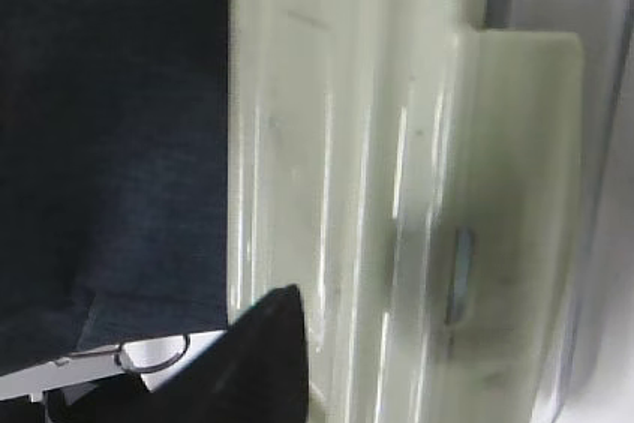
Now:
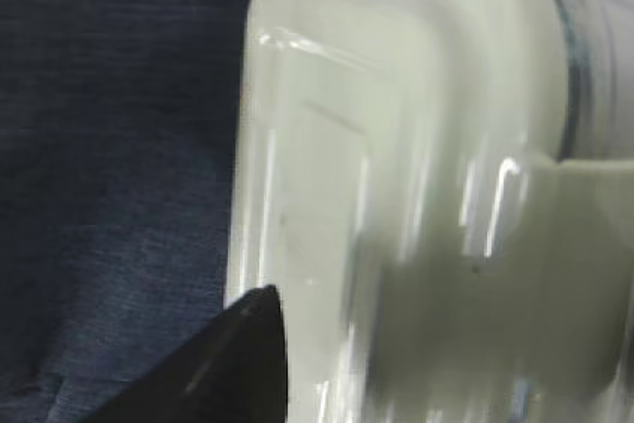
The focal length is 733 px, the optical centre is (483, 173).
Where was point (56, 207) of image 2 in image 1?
[77, 128]
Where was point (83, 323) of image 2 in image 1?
[109, 237]
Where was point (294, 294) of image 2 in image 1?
[283, 187]
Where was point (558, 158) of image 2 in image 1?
[480, 27]
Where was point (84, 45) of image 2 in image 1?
out of view
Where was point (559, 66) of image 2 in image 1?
out of view
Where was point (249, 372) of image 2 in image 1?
on the gripper
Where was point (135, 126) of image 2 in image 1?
[143, 51]
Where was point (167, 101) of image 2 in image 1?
[170, 27]
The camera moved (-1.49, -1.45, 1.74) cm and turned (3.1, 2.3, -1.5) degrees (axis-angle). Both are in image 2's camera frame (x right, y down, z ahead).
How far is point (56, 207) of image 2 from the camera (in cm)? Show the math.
Match in image 1: (77, 128)
Lens distortion: small
Without the rotation = (77, 128) rotated by (-3.1, -2.3, 1.5) degrees = (39, 156)
Shift in y = 156 - 207 = -51 px
Pixels from centre = 156 - 173 = -17 px
Depth = (focal length · move down - pixels from centre · move ahead) / shift = (733 · (-1.45) - (-17) · 1.74) / (-51) = (-1062.85 - (-29.58)) / (-51) = -1033.27 / (-51) = 20.3 cm
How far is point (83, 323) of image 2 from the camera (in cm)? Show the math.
Match in image 1: (109, 237)
Lens distortion: small
Without the rotation = (109, 237) rotated by (-3.1, -2.3, 1.5) degrees = (67, 269)
Shift in y = 269 - 323 = -54 px
Pixels from centre = 269 - 173 = 96 px
Depth = (focal length · move down - pixels from centre · move ahead) / shift = (733 · (-1.45) - 96 · 1.74) / (-54) = (-1062.85 - 167.04) / (-54) = -1229.89 / (-54) = 22.8 cm
